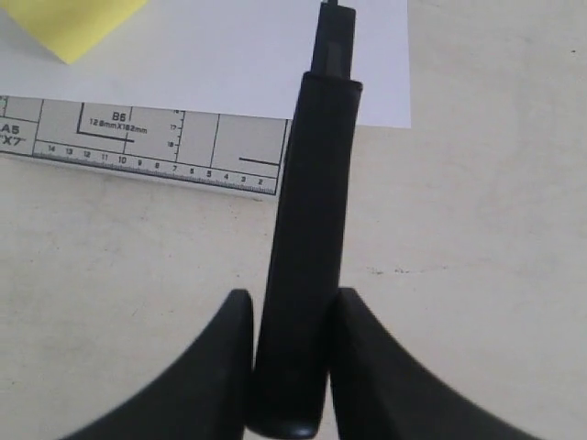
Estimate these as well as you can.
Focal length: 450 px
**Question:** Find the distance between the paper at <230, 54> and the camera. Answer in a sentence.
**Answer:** From the lens, the paper at <230, 54> is about 26.7 centimetres away.

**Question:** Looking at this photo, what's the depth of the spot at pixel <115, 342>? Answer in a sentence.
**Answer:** The spot at pixel <115, 342> sits 28.7 centimetres from the camera.

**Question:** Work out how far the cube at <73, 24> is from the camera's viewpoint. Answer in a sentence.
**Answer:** Measured from the camera, the cube at <73, 24> is 23.5 centimetres away.

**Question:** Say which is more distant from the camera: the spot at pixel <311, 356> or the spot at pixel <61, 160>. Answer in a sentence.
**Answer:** Of the spot at pixel <311, 356> and the spot at pixel <61, 160>, the more distant from the viewpoint is the spot at pixel <61, 160>.

